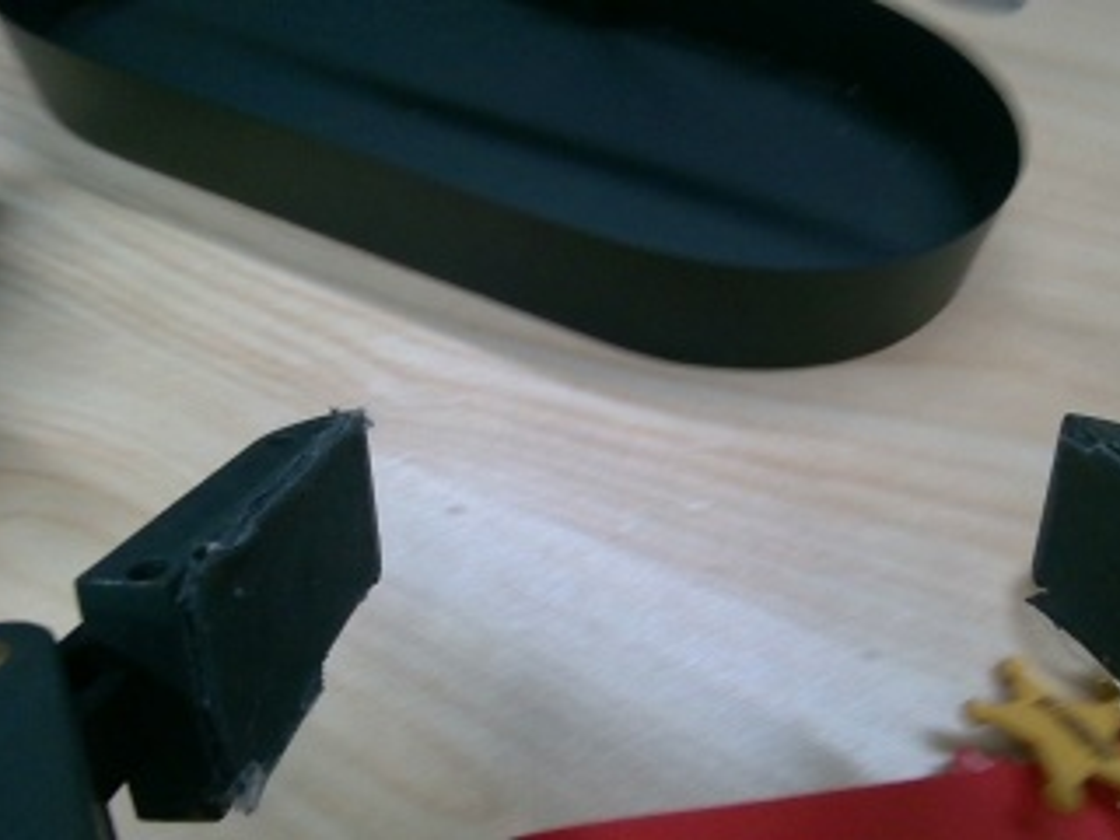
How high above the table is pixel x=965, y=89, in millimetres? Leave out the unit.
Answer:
25
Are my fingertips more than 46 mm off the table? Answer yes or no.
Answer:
No.
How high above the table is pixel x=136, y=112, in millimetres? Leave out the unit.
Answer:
18
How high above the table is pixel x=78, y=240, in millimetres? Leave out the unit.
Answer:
0
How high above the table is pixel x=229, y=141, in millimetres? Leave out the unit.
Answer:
19
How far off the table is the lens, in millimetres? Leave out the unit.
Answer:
124
